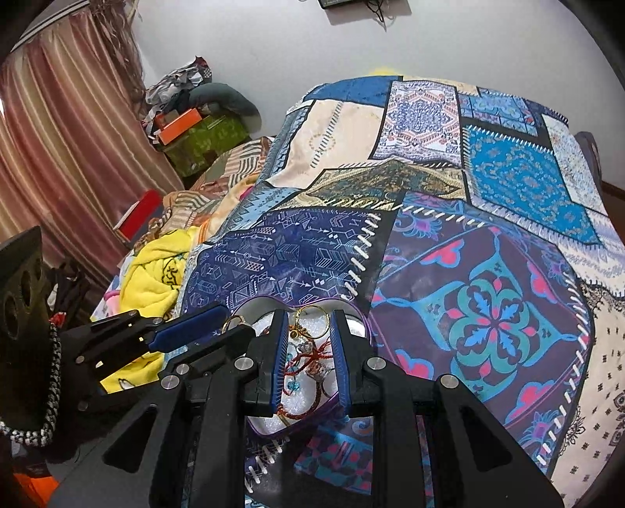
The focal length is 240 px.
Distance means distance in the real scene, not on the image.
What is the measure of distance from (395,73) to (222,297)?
1304 mm

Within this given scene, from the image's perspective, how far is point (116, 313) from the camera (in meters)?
0.497

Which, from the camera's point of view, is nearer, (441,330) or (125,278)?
(441,330)

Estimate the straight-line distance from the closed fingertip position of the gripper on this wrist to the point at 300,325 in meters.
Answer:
0.034

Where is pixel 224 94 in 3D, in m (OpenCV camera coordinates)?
(-0.495, -1.016, 1.181)

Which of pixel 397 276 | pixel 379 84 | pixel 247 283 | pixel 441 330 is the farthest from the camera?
pixel 379 84

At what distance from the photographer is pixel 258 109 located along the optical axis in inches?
54.90

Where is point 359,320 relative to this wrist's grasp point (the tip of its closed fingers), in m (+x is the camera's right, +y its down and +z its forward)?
(0.031, 0.001, 0.010)

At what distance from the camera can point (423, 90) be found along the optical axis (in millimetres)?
424

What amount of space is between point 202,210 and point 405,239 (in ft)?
2.379

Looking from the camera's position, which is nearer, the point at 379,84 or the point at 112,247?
the point at 379,84

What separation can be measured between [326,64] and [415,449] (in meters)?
1.458

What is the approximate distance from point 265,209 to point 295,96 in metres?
1.303

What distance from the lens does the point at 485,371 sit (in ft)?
0.351

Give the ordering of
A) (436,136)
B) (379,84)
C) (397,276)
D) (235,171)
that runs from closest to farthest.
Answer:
(397,276), (436,136), (379,84), (235,171)

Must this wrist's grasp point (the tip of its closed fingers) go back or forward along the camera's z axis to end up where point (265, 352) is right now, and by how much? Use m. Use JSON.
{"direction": "back", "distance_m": 0.042}

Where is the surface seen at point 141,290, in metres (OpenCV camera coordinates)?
(-0.323, 0.064, 0.396)

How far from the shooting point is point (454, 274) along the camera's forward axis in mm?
147

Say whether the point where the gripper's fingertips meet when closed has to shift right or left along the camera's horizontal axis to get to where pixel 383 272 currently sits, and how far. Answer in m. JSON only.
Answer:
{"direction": "right", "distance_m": 0.057}

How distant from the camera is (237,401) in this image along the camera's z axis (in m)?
0.061

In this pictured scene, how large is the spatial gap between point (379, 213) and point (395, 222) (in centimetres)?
2.0

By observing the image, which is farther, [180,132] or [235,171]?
[180,132]

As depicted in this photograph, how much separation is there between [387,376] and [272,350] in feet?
0.144

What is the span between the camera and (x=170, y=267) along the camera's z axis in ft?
1.370

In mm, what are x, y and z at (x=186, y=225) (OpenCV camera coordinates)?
(-377, -107, 703)

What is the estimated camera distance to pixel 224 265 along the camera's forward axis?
0.244 metres

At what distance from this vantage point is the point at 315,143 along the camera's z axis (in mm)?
451
